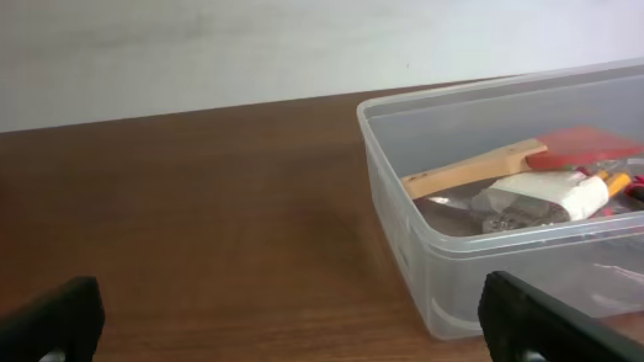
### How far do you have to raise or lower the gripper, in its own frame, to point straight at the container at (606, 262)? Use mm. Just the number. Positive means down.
78

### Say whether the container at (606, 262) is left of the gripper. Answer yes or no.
no

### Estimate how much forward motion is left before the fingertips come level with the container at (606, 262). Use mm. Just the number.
99

